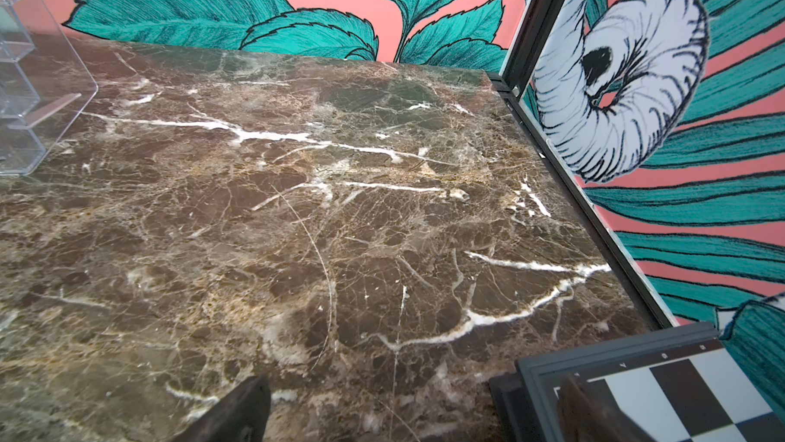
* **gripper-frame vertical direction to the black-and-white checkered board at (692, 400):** down
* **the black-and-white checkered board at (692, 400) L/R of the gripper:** right
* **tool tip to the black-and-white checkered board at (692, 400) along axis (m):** 0.025
